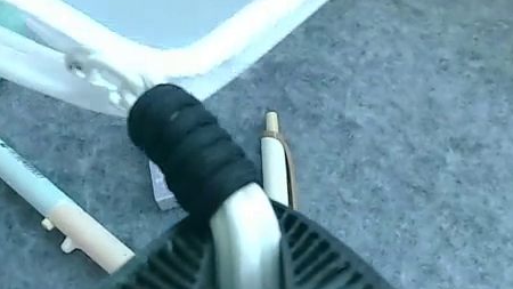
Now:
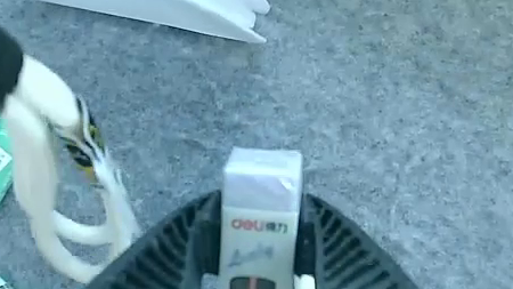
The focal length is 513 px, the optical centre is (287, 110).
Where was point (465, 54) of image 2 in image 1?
out of view
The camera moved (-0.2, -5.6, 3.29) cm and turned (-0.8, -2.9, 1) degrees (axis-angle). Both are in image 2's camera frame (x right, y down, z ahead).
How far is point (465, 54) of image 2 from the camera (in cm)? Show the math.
Same point in image 1: out of view, so can't triangulate
Depth ≈ 25.8 cm
